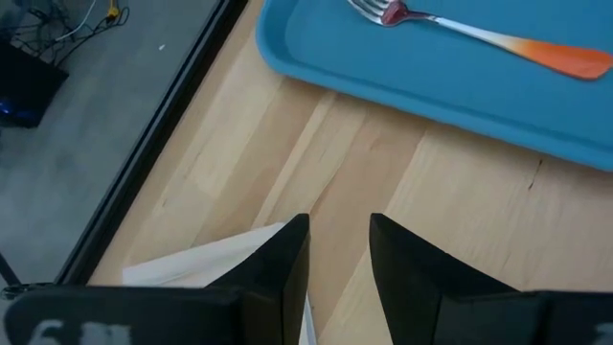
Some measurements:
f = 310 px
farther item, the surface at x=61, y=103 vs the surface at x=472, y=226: surface at x=61, y=103
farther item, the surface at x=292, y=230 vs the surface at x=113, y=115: surface at x=113, y=115
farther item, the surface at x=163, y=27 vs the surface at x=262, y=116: surface at x=163, y=27
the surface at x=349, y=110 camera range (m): 0.258
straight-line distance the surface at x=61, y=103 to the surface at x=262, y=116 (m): 2.465
